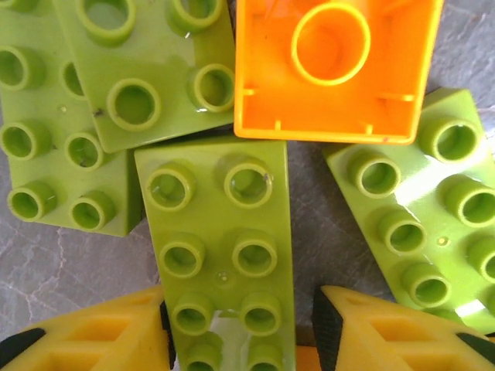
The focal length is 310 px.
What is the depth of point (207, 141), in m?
0.06
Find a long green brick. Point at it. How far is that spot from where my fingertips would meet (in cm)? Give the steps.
Where the fingertips would meet: pixel (247, 298), depth ~ 9.4 cm
Long green brick: pixel (220, 247), depth ~ 6.6 cm
Forward = object depth - fingertip depth = 6.6 - 9.4 = -2.8 cm
Right of the fingertips ~ -0.6 cm
Down from the fingertips ~ -2.1 cm
Straight-line distance = sqrt(forward**2 + right**2 + down**2) = sqrt((-2.8)**2 + (-0.6)**2 + (-2.1)**2) = 3.6 cm
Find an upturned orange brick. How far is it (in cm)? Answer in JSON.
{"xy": [332, 69], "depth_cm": 5.7}
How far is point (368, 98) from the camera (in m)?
0.06
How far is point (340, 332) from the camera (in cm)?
7.0
